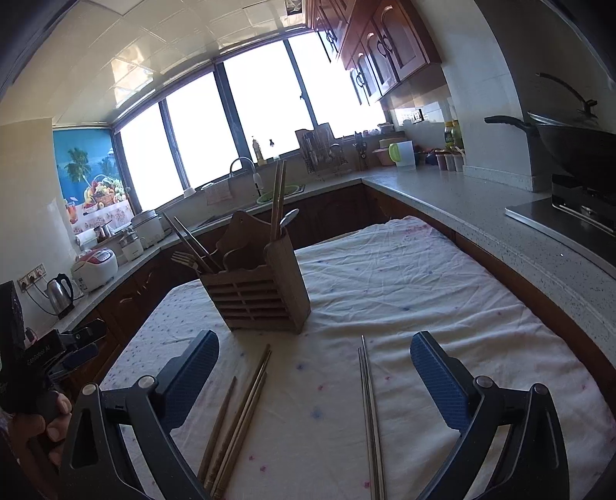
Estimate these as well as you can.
Input: Does this frame include the holder? Write 1 for yes and 0 for no.
Output: 1
